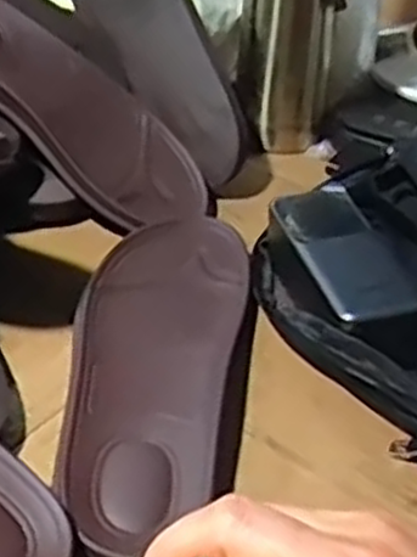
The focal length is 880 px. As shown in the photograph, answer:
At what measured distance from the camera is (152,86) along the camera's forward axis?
2.256ft

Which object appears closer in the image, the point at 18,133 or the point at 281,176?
the point at 18,133

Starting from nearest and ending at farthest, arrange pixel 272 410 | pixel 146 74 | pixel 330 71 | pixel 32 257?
pixel 272 410 → pixel 32 257 → pixel 146 74 → pixel 330 71

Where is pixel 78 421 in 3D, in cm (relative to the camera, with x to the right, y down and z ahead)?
(-6.7, 7.2, 45.8)

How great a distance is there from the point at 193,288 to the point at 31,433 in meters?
0.14

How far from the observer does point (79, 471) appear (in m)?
0.43

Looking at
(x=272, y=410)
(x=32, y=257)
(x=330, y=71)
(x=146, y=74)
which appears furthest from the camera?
(x=330, y=71)

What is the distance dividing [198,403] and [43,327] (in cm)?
11.8

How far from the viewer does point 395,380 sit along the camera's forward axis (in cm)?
48.7

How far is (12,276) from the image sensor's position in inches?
22.37

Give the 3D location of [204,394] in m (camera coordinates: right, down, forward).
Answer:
(-0.002, 0.061, 0.482)

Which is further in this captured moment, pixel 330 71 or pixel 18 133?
pixel 330 71

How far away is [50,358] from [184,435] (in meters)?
0.10

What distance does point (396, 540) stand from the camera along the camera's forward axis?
274 mm

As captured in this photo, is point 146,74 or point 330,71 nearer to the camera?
point 146,74

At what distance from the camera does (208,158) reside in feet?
2.19

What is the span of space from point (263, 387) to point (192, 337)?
49mm

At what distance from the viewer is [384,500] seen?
18.27 inches

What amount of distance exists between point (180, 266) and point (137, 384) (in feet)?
0.38

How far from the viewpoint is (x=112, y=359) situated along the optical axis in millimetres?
489

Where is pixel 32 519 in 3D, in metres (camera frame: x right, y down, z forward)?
(-0.078, 0.106, 0.401)

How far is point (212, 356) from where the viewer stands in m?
0.50

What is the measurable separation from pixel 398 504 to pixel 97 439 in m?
0.15
